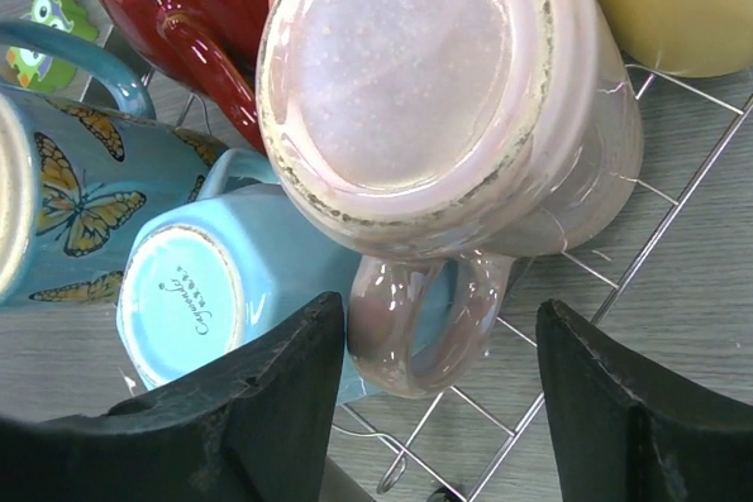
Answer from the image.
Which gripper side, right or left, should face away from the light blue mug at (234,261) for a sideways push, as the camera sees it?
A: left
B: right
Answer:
B
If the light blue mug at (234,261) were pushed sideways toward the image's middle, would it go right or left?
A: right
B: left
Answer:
A
